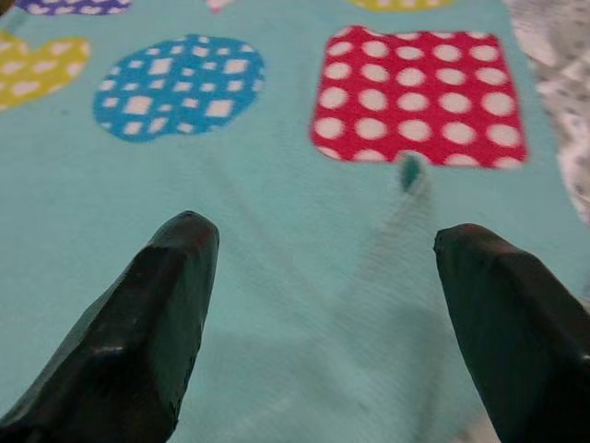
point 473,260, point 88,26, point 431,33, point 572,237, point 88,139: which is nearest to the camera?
point 473,260

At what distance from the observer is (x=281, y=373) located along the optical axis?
16.0cm

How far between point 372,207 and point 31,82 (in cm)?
29.1

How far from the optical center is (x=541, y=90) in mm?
266

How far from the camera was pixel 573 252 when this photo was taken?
7.48 inches

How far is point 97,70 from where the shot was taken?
308 millimetres

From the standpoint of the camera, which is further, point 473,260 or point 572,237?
point 572,237

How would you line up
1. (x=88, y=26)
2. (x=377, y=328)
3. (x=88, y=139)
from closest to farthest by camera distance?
(x=377, y=328) → (x=88, y=139) → (x=88, y=26)

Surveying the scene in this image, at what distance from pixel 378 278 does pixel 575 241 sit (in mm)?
106

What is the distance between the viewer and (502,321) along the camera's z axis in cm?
7.0

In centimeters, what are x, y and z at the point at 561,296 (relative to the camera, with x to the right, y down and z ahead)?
(4.6, 1.4, 6.5)

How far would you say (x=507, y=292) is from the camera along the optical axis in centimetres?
6.9

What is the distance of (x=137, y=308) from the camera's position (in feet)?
0.198

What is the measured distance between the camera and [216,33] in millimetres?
329

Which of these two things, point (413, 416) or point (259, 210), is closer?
point (413, 416)

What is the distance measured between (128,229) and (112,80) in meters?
0.152

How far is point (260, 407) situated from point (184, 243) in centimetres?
10.2

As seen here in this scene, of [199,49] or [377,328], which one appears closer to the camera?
[377,328]

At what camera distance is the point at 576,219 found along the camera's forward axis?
0.205m

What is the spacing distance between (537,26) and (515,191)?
18.4 centimetres

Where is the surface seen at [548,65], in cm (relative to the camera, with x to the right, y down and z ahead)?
(18.9, -11.4, 28.4)

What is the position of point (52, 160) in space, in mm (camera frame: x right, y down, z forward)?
(-163, -38, 250)

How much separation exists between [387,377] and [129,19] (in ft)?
1.230
